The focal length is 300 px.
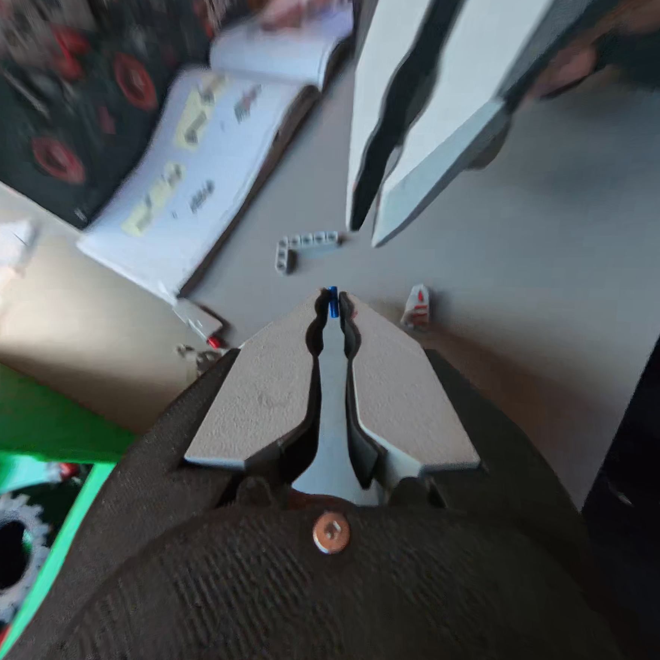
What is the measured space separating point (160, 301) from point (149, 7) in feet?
0.74

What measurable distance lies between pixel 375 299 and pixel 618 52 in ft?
0.61

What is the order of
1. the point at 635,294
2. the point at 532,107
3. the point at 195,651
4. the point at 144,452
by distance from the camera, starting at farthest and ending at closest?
the point at 532,107, the point at 635,294, the point at 144,452, the point at 195,651

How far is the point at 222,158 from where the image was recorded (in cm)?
22.8

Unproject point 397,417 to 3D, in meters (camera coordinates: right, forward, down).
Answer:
(0.017, 0.074, 0.021)

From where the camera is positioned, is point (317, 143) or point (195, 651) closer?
point (195, 651)

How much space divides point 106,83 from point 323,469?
1.009 feet

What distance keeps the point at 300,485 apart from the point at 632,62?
0.30m

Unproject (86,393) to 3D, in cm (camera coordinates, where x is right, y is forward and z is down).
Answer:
(-15.9, 20.3, 4.1)

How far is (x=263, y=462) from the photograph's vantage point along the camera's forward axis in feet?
0.22

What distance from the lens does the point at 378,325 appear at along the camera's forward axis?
0.347ft

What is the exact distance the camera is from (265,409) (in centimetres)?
7.7

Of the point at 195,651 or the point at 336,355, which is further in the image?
the point at 336,355

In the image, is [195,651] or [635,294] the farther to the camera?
[635,294]

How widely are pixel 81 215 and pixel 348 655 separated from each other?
317 millimetres

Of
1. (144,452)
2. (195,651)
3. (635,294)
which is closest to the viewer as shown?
(195,651)

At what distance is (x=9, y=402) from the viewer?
0.14 metres

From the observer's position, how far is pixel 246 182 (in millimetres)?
215

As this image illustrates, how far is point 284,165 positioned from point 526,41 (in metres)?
0.17

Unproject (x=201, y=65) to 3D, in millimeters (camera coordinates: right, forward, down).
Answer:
(-117, 271, -242)

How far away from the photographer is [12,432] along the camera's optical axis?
10.3 cm

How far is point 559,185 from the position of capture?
0.16 meters

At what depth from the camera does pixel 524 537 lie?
0.173 ft
